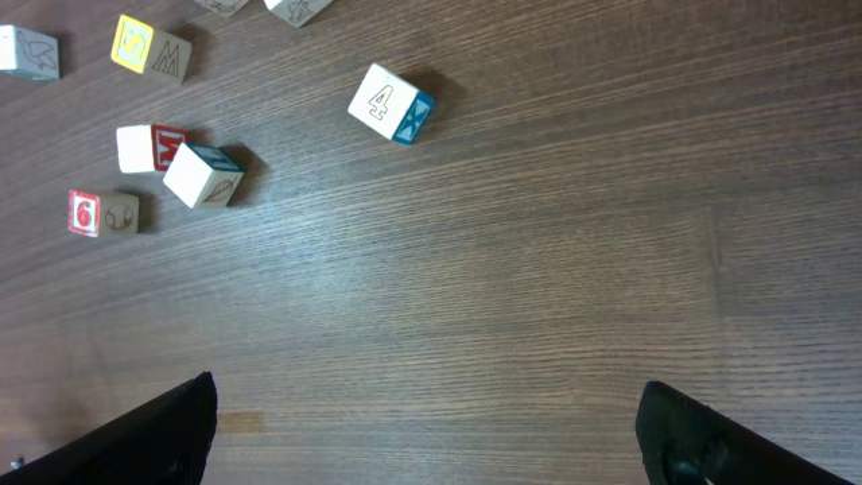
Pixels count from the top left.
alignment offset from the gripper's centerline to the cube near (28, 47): Left: 0.292 m / up: 0.068 m.
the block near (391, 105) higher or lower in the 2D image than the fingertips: Higher.
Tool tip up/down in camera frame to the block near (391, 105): Up.
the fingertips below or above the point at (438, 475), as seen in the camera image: Above.
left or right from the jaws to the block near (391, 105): Left.
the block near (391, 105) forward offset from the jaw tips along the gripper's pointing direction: 0.165 m.
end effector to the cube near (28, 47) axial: 0.273 m.
